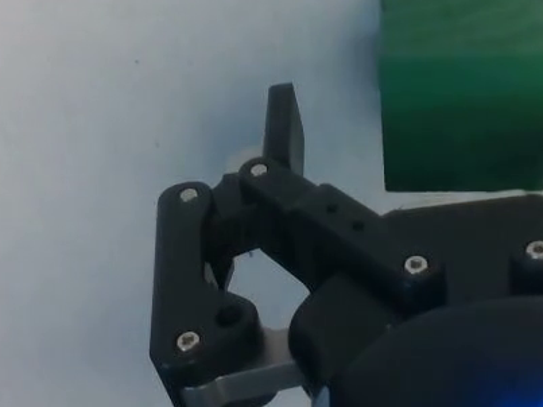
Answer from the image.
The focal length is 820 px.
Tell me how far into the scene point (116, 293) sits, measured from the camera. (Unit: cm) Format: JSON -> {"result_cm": 37.4}
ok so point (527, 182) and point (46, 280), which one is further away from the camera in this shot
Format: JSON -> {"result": "point (46, 280)"}
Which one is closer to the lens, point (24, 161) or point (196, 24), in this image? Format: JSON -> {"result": "point (196, 24)"}
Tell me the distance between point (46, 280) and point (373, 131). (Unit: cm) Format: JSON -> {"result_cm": 16.9}
